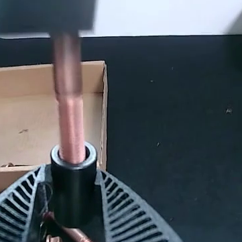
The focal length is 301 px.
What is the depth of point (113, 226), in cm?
9.7
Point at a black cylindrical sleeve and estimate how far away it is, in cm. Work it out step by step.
Pixel: (71, 196)
Edges: (52, 184), (96, 185)
Span in pixels = √((96 − 52)² + (185 − 184)²) = 44 px
Actual span ≈ 1.8 cm
Depth = focal length × actual span ÷ span in pixels = 301 × 1.8 ÷ 44 = 12.3 cm
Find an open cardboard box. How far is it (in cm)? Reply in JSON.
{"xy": [37, 74], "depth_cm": 39.8}
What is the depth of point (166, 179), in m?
0.300
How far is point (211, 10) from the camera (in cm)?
47.4
